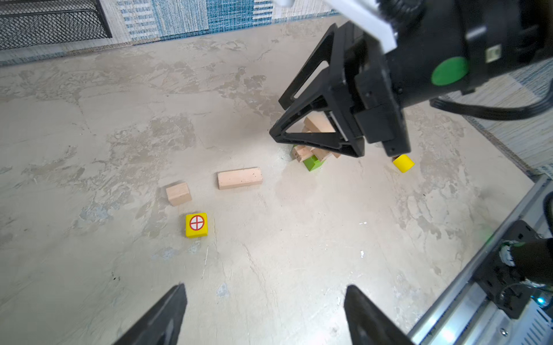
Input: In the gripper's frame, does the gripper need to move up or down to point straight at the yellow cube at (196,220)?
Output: down
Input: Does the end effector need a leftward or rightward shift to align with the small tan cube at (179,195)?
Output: left
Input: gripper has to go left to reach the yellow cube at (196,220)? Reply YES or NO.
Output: YES
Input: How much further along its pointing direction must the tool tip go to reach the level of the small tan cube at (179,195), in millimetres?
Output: 179
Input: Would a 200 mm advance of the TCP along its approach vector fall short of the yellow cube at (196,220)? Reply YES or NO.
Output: NO
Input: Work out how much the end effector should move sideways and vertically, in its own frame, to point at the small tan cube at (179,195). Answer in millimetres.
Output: 125 left, then 79 down
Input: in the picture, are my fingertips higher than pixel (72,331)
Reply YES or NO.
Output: YES
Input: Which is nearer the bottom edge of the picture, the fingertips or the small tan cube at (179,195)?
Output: the fingertips
